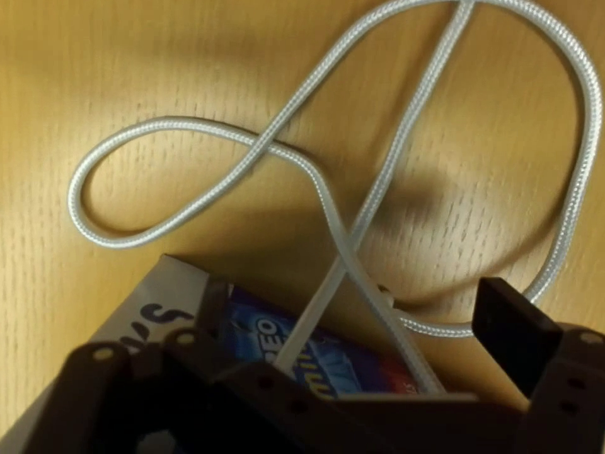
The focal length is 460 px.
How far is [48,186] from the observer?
22.4 centimetres

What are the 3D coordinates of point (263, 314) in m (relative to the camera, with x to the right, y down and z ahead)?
(-0.019, 0.042, 0.221)

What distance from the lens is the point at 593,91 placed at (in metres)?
0.20

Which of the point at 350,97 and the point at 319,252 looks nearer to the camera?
the point at 350,97

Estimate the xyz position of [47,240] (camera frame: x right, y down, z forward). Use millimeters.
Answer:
(-133, 7, 232)

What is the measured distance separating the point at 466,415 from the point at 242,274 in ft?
0.51

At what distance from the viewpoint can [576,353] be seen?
0.12 m

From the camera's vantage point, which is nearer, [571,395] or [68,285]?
[571,395]

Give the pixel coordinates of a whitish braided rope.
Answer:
(261, 146)

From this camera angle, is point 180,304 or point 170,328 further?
point 180,304

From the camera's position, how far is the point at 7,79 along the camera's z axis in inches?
8.25

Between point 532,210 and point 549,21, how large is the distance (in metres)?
0.08

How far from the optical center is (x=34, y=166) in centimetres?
22.1

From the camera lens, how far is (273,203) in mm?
224

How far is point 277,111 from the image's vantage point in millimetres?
212

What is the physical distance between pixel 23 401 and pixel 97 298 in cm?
8.8

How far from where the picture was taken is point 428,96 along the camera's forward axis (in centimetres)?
20.8

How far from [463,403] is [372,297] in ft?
0.44
